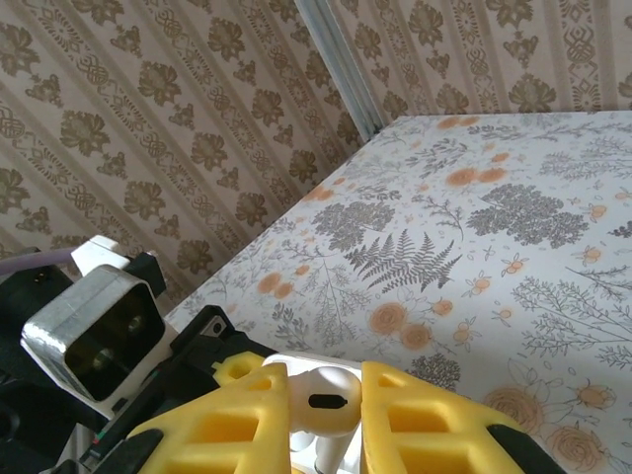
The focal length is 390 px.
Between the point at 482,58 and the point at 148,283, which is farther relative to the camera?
the point at 482,58

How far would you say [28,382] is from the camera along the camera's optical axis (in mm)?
225

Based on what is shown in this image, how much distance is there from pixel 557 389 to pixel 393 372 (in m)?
0.254

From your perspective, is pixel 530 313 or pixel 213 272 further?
pixel 213 272

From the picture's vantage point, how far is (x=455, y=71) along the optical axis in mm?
614

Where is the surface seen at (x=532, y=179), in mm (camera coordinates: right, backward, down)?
(250, -448, -67)

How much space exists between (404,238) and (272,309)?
0.638ft

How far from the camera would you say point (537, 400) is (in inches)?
10.70

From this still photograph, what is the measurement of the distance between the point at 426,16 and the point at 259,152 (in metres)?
0.368

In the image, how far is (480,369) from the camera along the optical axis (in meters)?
0.309

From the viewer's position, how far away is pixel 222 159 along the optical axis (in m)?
0.714

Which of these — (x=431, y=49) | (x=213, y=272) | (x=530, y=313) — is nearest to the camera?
(x=530, y=313)

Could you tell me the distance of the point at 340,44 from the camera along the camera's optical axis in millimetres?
756

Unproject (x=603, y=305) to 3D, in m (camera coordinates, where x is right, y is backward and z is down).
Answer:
(0.223, -0.298, 0.054)

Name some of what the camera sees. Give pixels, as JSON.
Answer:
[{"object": "case", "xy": [297, 368]}]

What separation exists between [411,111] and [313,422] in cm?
75.5

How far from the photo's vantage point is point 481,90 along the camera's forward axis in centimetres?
60.1

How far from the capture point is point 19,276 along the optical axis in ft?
0.738
